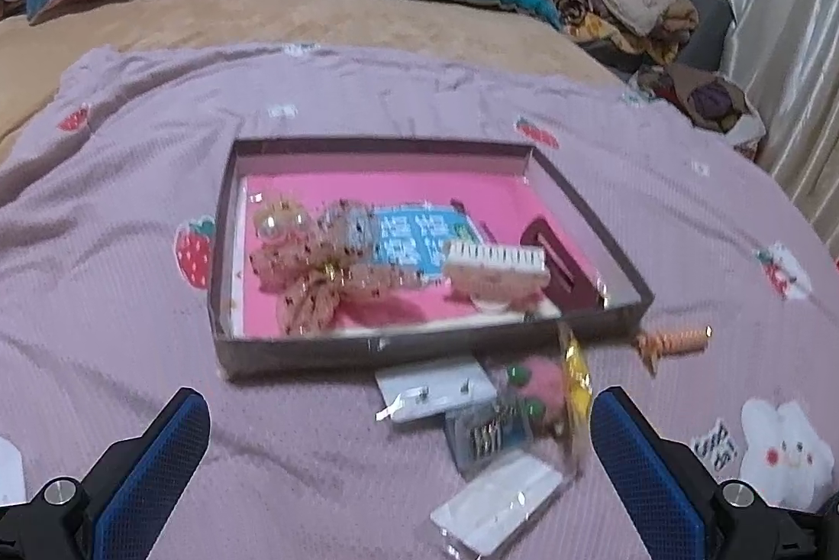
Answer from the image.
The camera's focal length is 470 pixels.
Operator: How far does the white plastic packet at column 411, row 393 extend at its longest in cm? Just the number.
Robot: 6.5
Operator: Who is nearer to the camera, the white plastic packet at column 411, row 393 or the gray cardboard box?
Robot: white plastic packet
